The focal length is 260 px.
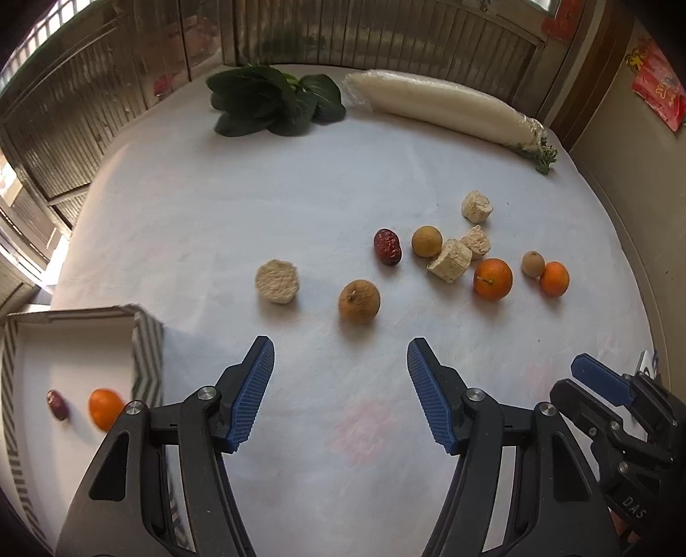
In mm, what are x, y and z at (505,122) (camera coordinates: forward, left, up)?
(265, -231, 220)

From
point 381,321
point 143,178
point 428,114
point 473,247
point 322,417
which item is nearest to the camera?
point 322,417

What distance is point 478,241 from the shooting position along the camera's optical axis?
0.20 meters

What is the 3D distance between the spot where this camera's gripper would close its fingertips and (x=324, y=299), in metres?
0.05

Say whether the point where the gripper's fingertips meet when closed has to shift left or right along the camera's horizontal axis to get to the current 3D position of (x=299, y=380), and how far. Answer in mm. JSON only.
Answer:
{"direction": "left", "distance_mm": 24}

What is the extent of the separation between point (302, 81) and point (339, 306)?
29.3cm

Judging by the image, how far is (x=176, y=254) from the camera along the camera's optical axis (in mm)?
183

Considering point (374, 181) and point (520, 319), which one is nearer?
point (520, 319)

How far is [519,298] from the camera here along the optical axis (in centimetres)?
19.3

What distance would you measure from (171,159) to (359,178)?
0.715 feet

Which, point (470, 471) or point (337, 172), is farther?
point (337, 172)

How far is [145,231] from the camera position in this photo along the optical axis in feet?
0.62

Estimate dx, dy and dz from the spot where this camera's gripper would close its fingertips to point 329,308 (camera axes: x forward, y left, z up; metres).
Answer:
(0.045, 0.007, 0.016)

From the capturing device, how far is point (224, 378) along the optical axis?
0.09 meters

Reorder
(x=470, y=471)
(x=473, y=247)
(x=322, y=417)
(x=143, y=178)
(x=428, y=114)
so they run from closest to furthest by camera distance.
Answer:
1. (x=470, y=471)
2. (x=322, y=417)
3. (x=473, y=247)
4. (x=143, y=178)
5. (x=428, y=114)

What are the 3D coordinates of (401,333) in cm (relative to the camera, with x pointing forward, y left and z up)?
(17.2, -4.2, -3.6)

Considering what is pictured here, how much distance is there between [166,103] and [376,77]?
34.6 centimetres

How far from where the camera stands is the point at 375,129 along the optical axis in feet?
0.92

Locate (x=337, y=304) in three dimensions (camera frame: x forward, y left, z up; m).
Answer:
(0.177, 0.002, -0.016)

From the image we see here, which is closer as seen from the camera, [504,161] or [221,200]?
[221,200]

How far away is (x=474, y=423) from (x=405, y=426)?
0.311ft

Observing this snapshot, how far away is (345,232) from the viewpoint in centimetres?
20.5

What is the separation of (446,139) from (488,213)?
0.14 meters

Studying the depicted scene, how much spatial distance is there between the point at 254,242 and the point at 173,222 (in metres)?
0.09

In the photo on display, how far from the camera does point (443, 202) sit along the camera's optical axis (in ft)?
0.76

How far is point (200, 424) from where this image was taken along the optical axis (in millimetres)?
61

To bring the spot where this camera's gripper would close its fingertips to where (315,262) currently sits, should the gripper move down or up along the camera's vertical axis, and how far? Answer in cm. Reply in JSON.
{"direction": "up", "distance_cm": 4.7}
